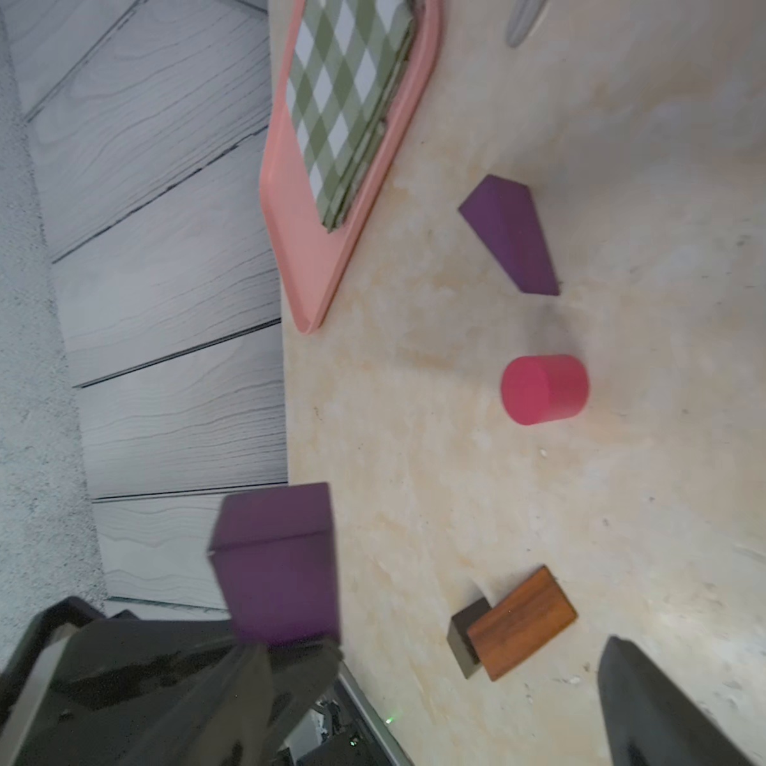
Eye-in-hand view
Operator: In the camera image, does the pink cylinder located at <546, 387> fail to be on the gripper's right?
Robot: no
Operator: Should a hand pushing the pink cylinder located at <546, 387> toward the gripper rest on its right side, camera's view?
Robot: yes
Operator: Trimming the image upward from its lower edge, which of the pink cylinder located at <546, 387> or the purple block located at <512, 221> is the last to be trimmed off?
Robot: the purple block
